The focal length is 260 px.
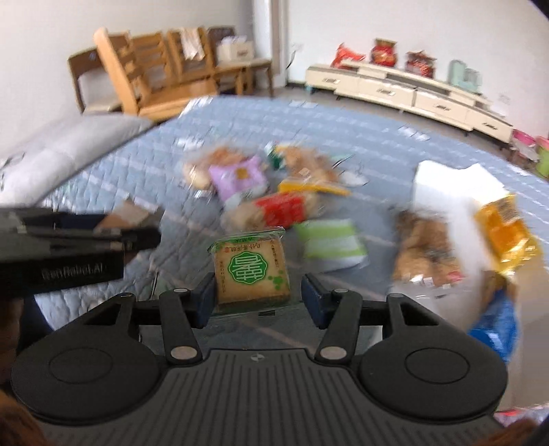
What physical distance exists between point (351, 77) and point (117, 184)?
2433 mm

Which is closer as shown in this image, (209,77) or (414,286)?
(414,286)

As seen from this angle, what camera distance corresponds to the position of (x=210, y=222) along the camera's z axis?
0.275 m

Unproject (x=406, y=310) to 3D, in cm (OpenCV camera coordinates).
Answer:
(5.0, 3.1, 7.6)

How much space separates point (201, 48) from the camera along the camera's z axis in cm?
169.6

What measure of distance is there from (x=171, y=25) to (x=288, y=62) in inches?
56.26

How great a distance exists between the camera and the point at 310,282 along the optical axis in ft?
0.362

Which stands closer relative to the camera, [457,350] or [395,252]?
[457,350]

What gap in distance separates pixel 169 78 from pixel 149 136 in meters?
1.460

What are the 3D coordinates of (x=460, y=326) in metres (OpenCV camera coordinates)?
(0.169, 0.090, 0.158)

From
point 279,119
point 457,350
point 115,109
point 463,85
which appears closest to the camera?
point 457,350

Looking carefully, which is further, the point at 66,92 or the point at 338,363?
the point at 66,92

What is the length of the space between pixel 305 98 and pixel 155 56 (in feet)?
4.854

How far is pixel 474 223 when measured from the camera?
24.6 cm

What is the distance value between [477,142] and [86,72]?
3254 millimetres

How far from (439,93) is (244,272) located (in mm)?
2584

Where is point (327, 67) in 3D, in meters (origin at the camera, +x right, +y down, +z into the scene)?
(0.648, -1.605, 2.249)

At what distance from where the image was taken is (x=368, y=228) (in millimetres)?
259

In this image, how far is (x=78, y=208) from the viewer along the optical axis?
1.026ft

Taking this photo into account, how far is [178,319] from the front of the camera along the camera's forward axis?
0.072 metres

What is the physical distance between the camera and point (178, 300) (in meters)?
0.084

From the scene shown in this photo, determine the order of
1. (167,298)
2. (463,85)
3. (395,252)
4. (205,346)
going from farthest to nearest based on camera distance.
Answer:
(463,85)
(395,252)
(205,346)
(167,298)

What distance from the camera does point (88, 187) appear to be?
35.6cm
